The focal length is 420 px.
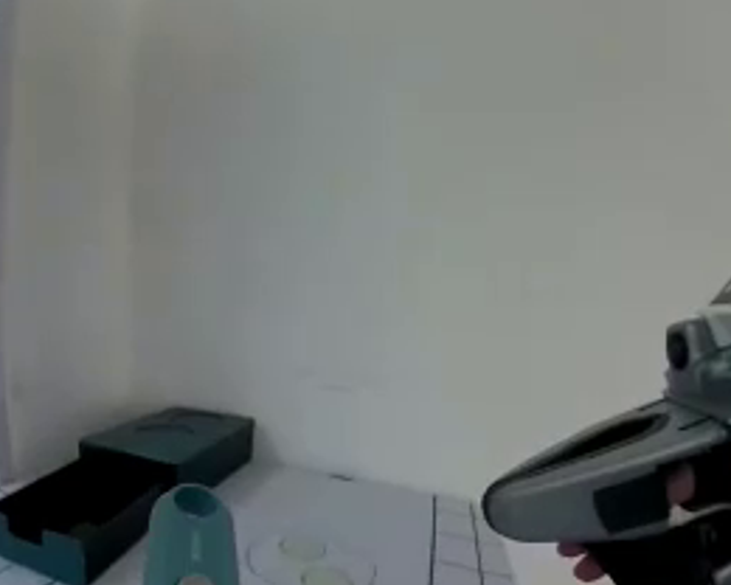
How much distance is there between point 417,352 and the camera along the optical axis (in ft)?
1.994

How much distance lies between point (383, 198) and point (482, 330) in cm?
21.7

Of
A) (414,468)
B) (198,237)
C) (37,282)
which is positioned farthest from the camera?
(198,237)

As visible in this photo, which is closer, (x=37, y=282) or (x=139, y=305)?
(x=37, y=282)

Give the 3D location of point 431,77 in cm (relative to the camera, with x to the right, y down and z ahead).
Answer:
(10.5, -30.0, 64.5)

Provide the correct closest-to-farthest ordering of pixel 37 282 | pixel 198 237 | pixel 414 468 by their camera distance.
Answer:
1. pixel 37 282
2. pixel 414 468
3. pixel 198 237

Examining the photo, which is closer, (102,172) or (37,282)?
(37,282)

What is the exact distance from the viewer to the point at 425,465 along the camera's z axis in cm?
59.0

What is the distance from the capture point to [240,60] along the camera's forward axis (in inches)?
26.64

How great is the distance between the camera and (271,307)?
63.4cm

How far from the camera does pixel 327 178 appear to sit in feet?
2.116

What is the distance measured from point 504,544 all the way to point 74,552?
46.2cm

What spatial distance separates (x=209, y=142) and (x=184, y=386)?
39.9 cm

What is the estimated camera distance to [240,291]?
0.641 meters

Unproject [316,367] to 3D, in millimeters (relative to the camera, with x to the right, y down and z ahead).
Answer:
(-67, 105, 620)

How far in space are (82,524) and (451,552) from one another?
1.354 ft

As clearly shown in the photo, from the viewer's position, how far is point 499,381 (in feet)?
1.952

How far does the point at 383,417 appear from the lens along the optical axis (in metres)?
0.602

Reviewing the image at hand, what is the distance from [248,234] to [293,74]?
256mm

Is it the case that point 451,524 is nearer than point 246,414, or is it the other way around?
point 451,524

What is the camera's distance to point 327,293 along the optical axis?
24.72 inches

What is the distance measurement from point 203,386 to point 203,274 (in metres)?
0.180

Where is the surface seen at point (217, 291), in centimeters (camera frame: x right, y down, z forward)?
(-22.0, -0.9, 64.5)
